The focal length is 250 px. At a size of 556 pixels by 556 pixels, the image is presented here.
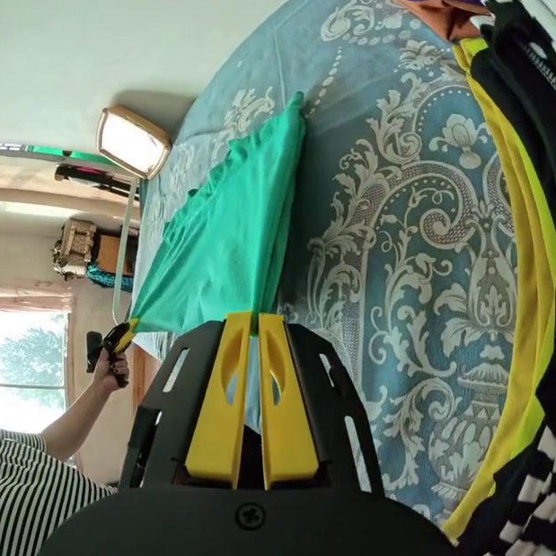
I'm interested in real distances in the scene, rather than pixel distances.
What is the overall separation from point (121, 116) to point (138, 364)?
3.292 m

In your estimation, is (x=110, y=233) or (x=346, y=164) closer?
(x=346, y=164)

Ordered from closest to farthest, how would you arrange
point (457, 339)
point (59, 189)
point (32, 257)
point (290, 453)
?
point (290, 453) < point (457, 339) < point (59, 189) < point (32, 257)

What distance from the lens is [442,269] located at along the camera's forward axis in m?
0.189

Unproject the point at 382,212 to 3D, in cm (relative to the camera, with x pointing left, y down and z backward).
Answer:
(-10.5, -6.8, -24.4)

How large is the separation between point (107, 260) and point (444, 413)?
10.099 ft

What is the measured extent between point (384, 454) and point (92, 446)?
4.253m

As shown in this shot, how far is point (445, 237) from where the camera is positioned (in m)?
0.192

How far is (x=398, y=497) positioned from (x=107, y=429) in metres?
4.130

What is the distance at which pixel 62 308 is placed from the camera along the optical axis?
2.518 m

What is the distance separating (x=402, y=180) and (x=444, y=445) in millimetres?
240

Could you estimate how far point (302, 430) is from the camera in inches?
2.51

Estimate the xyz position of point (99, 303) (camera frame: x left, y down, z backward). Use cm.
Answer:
(242.5, 26.2, -287.8)

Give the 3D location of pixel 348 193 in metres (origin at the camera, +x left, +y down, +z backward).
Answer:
(-0.081, -0.098, -0.281)

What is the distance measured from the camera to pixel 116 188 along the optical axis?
1380 mm

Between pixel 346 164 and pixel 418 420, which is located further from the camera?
pixel 346 164

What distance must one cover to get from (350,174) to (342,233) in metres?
0.072

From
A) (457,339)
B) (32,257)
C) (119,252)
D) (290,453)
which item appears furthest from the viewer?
(32,257)

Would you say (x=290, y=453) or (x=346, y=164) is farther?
(x=346, y=164)

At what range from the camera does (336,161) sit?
0.302 meters

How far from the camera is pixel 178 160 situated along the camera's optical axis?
0.922 m

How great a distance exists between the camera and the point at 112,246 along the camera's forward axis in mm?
2501

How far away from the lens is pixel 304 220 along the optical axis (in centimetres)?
33.1
